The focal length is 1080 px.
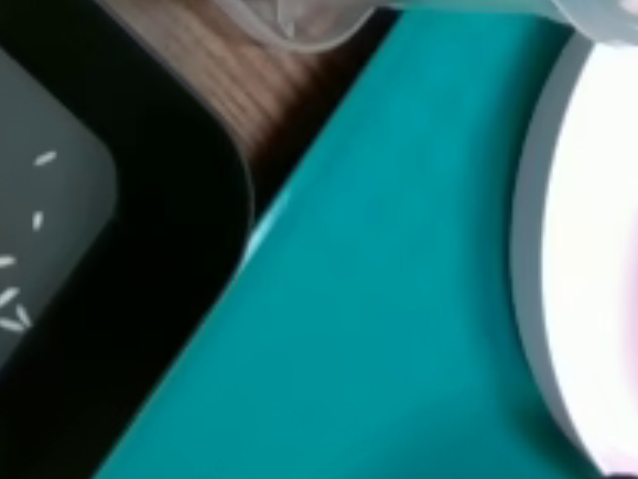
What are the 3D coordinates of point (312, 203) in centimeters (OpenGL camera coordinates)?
(-0.3, 1.0, -28.6)

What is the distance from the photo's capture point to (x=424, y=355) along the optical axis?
317 millimetres

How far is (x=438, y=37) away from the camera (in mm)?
303

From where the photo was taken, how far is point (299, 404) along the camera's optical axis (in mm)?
293

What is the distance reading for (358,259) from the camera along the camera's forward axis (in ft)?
0.98

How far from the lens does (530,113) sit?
0.33 m

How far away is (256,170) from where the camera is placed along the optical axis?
27.8 centimetres

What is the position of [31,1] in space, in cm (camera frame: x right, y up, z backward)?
(-5.7, 4.7, -20.5)

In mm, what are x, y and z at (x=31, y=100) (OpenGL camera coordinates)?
(-64, 31, -234)

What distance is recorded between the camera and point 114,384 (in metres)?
0.23

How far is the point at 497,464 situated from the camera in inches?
13.36

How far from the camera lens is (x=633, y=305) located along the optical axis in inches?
13.84

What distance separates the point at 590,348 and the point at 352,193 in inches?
3.49

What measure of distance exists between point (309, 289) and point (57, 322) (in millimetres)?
72
